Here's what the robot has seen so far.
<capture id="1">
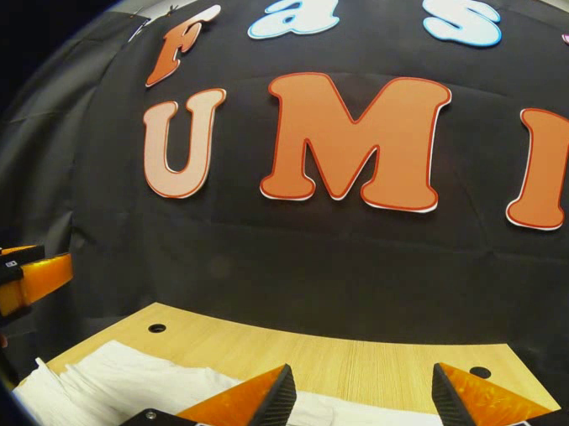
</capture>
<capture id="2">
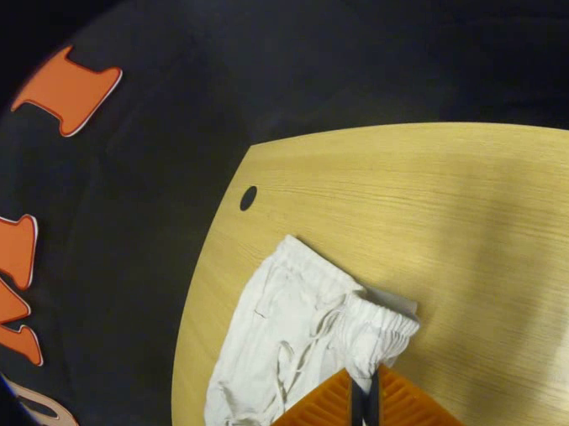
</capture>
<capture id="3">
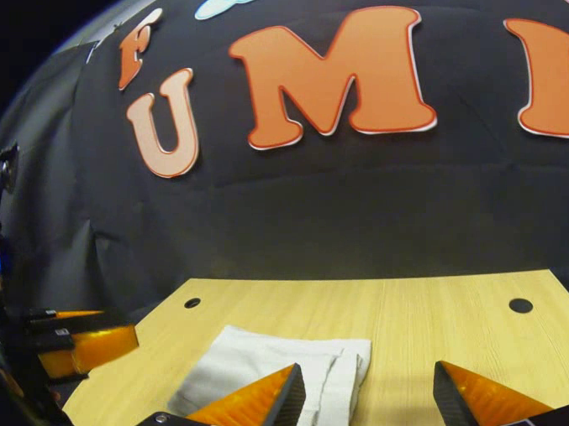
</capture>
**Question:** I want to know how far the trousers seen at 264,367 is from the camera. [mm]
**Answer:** 392 mm.

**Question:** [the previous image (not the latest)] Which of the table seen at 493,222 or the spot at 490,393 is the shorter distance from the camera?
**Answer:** The spot at 490,393.

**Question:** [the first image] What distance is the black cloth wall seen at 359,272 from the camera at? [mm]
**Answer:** 545 mm.

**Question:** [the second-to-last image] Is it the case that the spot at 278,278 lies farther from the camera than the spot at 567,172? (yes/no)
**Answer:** Yes.

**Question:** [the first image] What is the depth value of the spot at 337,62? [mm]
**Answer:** 487 mm.

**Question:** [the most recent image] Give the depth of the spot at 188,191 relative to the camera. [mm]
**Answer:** 736 mm.

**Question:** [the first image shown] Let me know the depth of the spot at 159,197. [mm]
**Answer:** 672 mm.

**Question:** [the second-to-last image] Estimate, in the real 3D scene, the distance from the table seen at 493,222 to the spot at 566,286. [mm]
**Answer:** 91 mm.

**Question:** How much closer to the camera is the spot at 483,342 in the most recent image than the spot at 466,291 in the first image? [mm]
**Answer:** 169 mm.

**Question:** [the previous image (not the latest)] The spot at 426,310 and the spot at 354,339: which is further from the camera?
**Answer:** The spot at 426,310.

